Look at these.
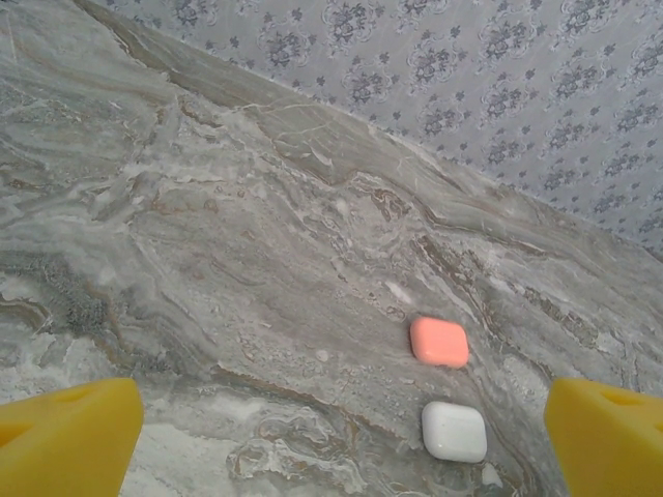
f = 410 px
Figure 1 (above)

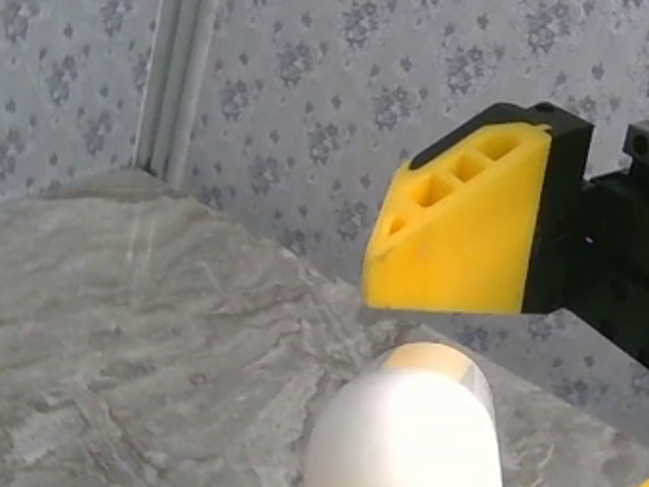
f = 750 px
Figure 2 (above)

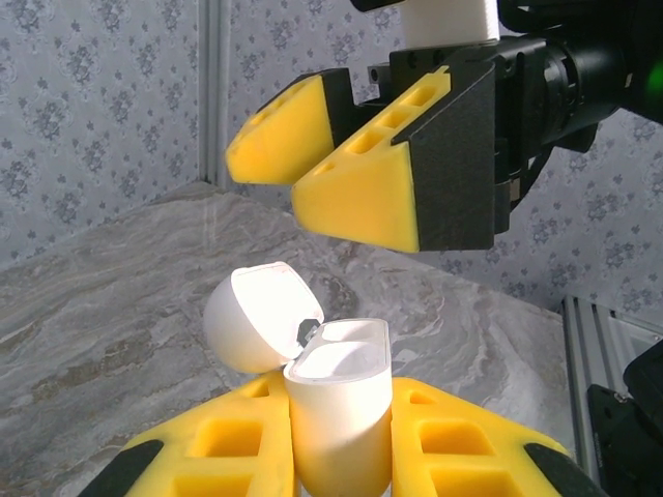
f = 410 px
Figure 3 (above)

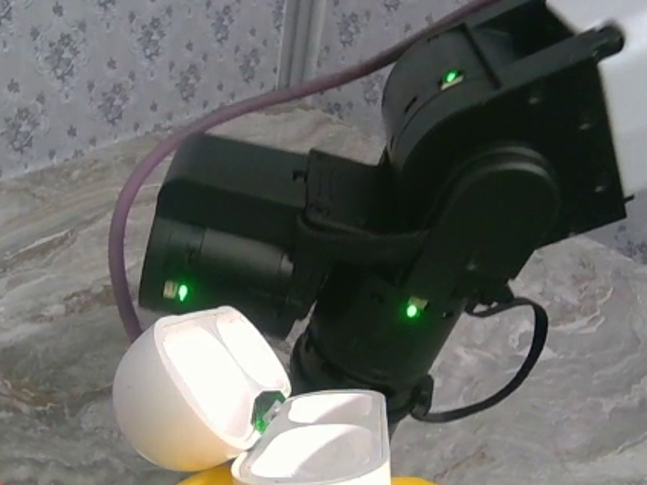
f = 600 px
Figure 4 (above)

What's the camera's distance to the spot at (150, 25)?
Measured from the camera, the spot at (150, 25) is 68.7 cm away.
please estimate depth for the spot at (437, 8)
The z-distance from the camera to the spot at (437, 8) is 78.3 cm.
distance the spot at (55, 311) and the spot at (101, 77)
Taking depth into account, the spot at (55, 311) and the spot at (101, 77) are 31.5 cm apart.
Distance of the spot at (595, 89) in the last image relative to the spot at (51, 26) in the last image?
The spot at (51, 26) in the last image and the spot at (595, 89) in the last image sit about 57.4 cm from each other.
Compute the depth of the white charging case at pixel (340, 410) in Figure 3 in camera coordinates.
The z-distance from the camera to the white charging case at pixel (340, 410) in Figure 3 is 6.6 cm.
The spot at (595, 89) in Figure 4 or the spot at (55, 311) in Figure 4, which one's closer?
Weighing the spot at (55, 311) in Figure 4 against the spot at (595, 89) in Figure 4 for camera distance, the nearer is the spot at (595, 89) in Figure 4.
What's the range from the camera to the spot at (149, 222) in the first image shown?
The spot at (149, 222) in the first image shown lies at roughly 33.3 cm from the camera.
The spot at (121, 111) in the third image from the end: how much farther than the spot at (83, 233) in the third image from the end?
The range offset of the spot at (121, 111) in the third image from the end beyond the spot at (83, 233) in the third image from the end is 12.4 cm.
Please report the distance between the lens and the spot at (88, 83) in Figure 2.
By my estimate, the spot at (88, 83) in Figure 2 is 76.5 cm from the camera.
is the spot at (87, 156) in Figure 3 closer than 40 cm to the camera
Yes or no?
No.
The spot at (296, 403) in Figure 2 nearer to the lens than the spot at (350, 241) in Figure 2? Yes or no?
Yes.
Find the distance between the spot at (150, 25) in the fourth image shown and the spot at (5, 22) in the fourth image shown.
The segment joining the spot at (150, 25) in the fourth image shown and the spot at (5, 22) in the fourth image shown has a length of 17.1 cm.
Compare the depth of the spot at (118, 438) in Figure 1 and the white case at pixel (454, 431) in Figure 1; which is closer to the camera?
The nearer to the camera, of the spot at (118, 438) in Figure 1 and the white case at pixel (454, 431) in Figure 1, is the spot at (118, 438) in Figure 1.
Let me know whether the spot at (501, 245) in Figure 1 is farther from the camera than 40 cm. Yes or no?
Yes.
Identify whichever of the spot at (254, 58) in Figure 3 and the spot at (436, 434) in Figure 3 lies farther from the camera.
Out of the spot at (254, 58) in Figure 3 and the spot at (436, 434) in Figure 3, the one further from the camera is the spot at (254, 58) in Figure 3.
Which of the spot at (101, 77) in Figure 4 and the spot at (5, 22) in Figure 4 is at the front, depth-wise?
Between the spot at (101, 77) in Figure 4 and the spot at (5, 22) in Figure 4, the one that comes first in depth is the spot at (5, 22) in Figure 4.
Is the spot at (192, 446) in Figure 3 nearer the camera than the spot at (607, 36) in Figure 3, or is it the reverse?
For the spot at (192, 446) in Figure 3 versus the spot at (607, 36) in Figure 3, closer to the camera is the spot at (192, 446) in Figure 3.
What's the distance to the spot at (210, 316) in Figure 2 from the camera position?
Relative to the camera, the spot at (210, 316) in Figure 2 sits at a depth of 64.4 cm.
